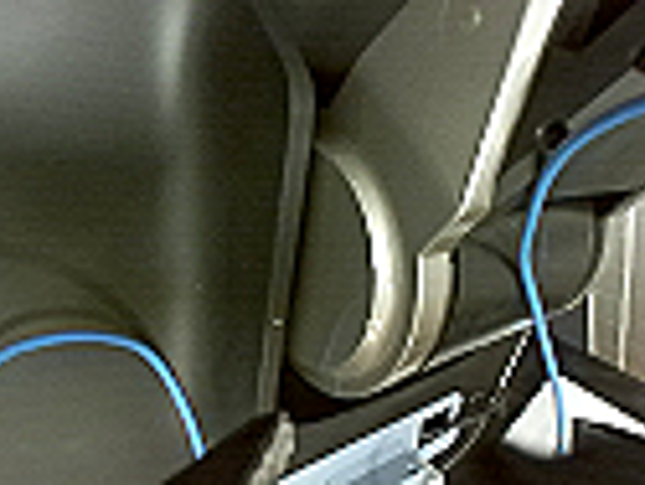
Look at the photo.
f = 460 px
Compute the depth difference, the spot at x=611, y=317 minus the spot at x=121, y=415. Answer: approximately 134.7 centimeters
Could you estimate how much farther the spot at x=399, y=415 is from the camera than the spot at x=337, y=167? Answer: approximately 14.6 centimeters
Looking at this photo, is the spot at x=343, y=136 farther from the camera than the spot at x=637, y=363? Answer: no
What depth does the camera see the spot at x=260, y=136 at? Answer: approximately 19.2 centimeters
